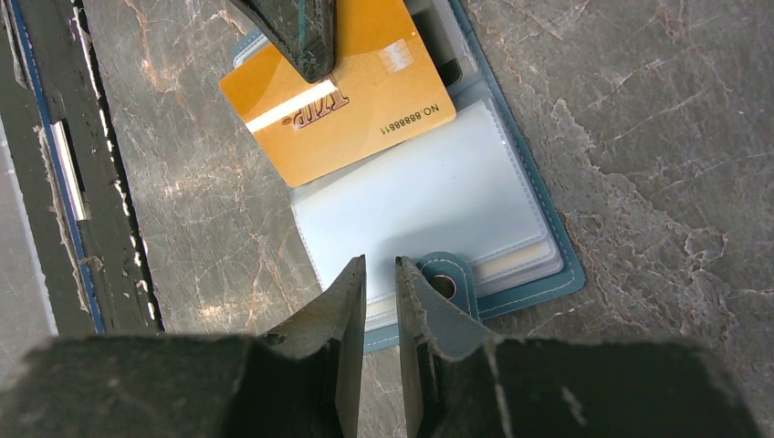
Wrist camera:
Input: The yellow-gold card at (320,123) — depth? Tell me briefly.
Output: About 152 millimeters.
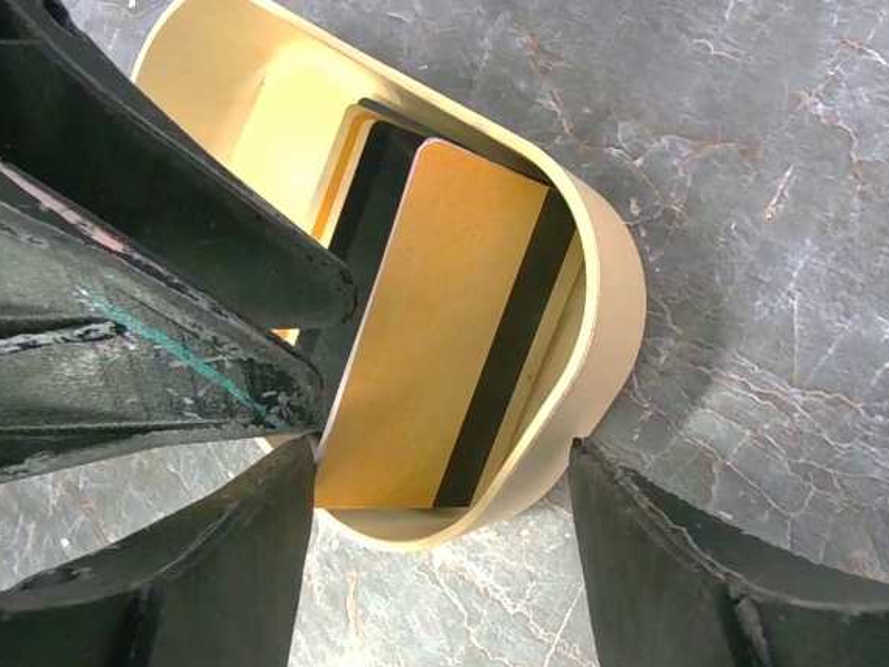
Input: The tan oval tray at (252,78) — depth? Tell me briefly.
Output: About 244 millimeters.
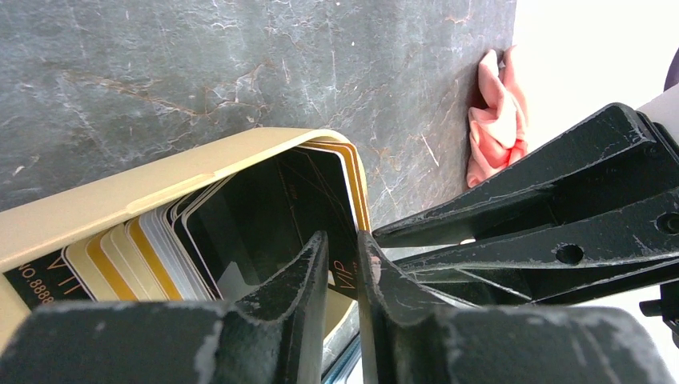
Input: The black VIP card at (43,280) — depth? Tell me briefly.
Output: About 107 millimeters.
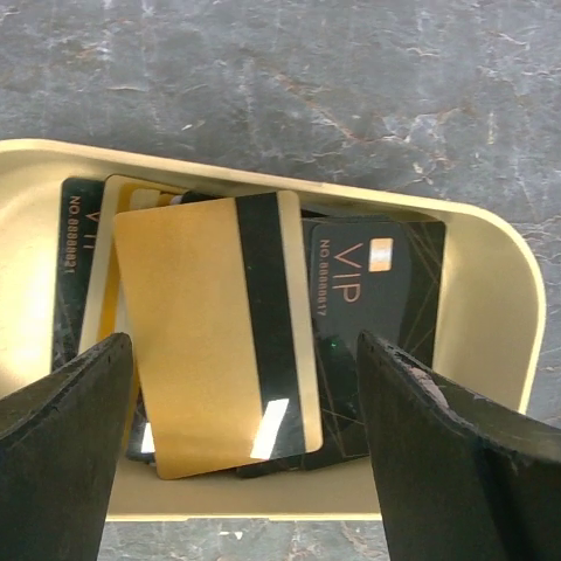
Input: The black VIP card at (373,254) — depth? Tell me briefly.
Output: About 166 millimeters.
